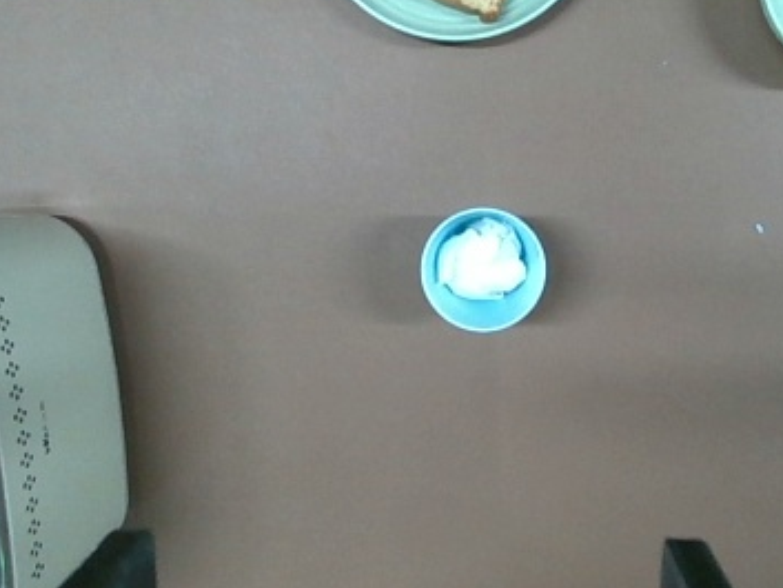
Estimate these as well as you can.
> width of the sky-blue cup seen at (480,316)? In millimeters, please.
about 83 millimeters
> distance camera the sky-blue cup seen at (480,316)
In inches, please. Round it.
about 23 inches
